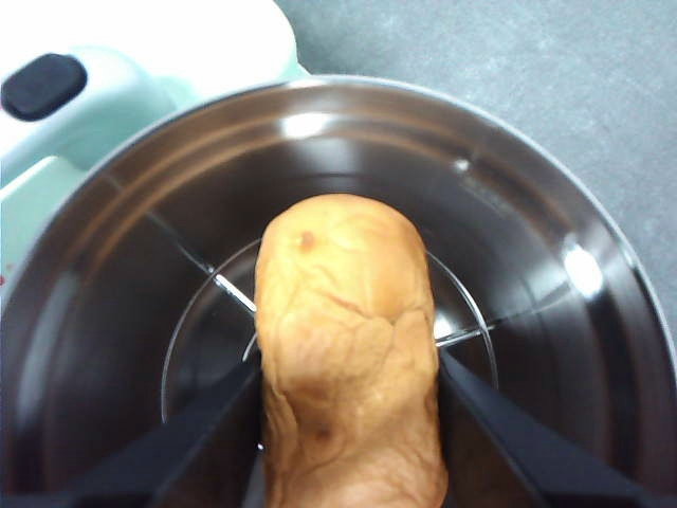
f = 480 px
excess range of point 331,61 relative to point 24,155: 0.16 m
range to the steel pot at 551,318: 0.13 m
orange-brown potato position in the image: 349,340
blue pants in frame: no
